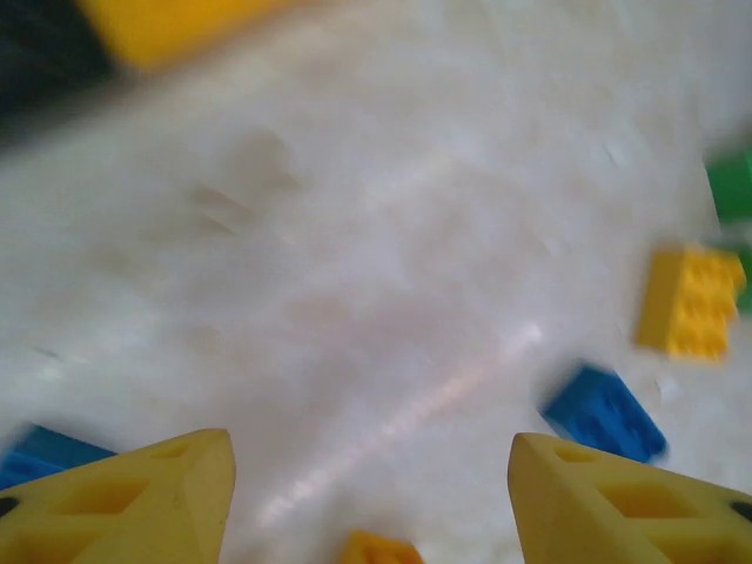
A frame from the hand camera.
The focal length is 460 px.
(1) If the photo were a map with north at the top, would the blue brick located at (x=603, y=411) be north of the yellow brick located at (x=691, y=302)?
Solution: no
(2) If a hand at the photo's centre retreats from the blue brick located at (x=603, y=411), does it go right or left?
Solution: left
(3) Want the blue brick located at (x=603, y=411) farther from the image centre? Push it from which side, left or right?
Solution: left
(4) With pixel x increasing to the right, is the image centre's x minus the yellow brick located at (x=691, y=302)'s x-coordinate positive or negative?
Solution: negative
